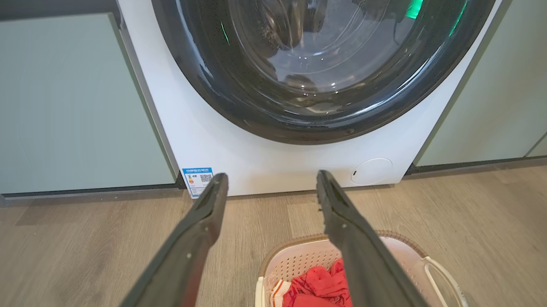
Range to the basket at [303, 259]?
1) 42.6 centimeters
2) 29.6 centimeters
1) 42.6 centimeters
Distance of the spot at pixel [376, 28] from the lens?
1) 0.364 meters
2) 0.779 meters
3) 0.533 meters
1) 0.364 meters
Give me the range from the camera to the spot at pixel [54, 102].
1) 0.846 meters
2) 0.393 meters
2) 0.393 meters
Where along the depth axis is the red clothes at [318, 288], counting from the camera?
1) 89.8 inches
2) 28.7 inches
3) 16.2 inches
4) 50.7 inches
3) 16.2 inches
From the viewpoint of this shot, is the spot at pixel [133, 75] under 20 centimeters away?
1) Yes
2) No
2) No
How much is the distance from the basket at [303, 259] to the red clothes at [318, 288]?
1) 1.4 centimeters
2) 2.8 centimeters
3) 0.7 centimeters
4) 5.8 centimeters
4) 5.8 centimeters
